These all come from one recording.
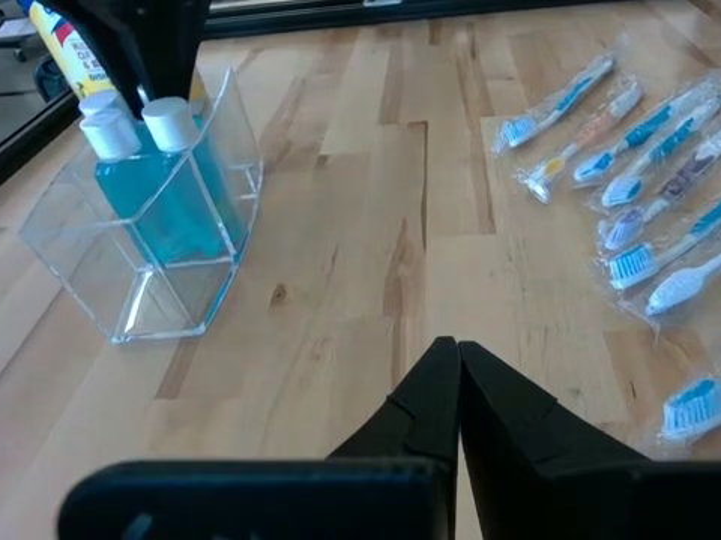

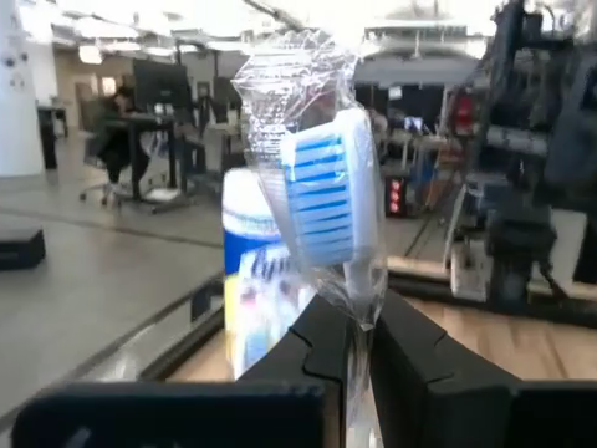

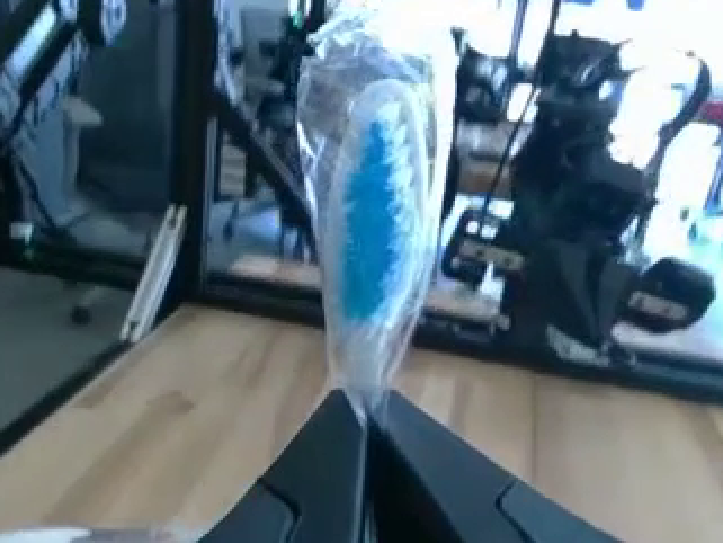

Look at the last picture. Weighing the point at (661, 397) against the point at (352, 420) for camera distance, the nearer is the point at (352, 420).
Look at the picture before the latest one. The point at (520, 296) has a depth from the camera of 53.9 centimetres.
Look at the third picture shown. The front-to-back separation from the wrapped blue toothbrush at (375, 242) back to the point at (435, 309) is 69.5 centimetres.
